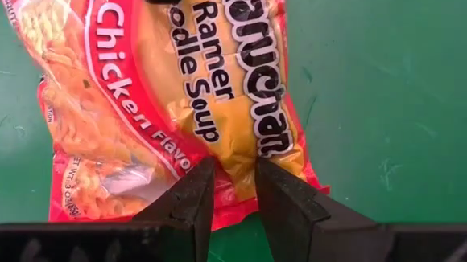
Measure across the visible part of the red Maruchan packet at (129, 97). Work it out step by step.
Real size ≈ 10.5 cm
Edge pixels: (43, 113), (287, 70)
Size in the image = √((287 − 43)² + (113 − 70)²) = 248 px
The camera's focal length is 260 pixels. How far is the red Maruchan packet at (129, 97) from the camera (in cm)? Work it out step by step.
Depth = focal length × real size / size in the image = 260 × 10.5 / 248 = 11.0 cm
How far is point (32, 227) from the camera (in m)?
0.035
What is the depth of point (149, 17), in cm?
9.7
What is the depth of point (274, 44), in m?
0.093
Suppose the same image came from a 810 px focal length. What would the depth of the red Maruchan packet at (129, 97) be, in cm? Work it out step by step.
Depth = focal length × real size / size in the image = 810 × 10.5 / 248 = 34.3 cm
